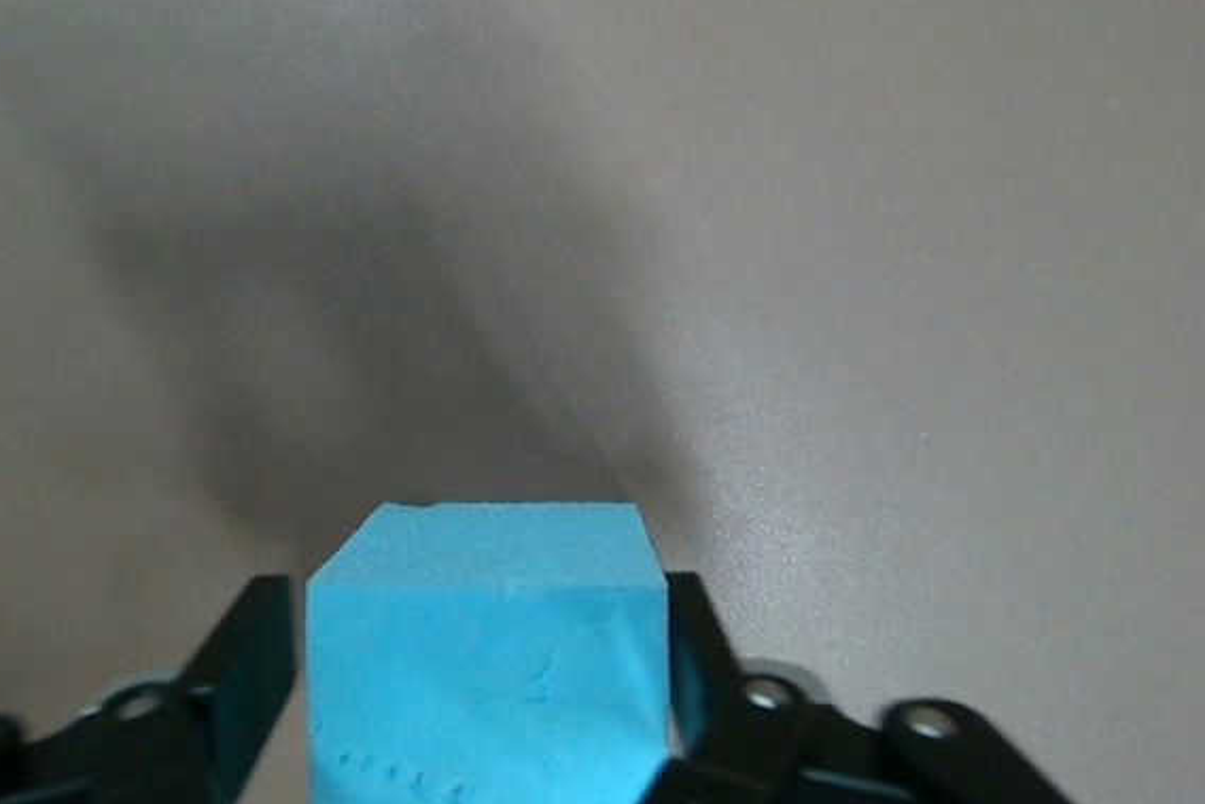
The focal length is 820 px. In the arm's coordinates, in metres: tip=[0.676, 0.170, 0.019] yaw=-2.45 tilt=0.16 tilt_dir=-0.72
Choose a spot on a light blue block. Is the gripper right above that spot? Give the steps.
Light blue block: at (486, 654)
Spot straight below the gripper: (477, 599)
Gap right in the picture: about 0.005 m
Gap up in the picture: about 0.004 m
Picture right, in the arm's axes = (cos(yaw), sin(yaw)) = (cos(-2.45), sin(-2.45)) = (-0.770, -0.638)
Picture up, in the arm's axes = (-sin(yaw), cos(yaw)) = (0.638, -0.770)
Move = gap right * picture right + gap up * picture up = 0.005 * (-0.770, -0.638) + 0.004 * (0.638, -0.770) = (-0.001, -0.006) m
Target = tip + move = (0.676, 0.170) + (-0.001, -0.006) = (0.675, 0.164) m
Length of the move = sqrt((-0.001)^2 + (-0.006)^2) = 0.006 m
Lined up (within 0.02 m)? 0.006 < 0.02, so yes
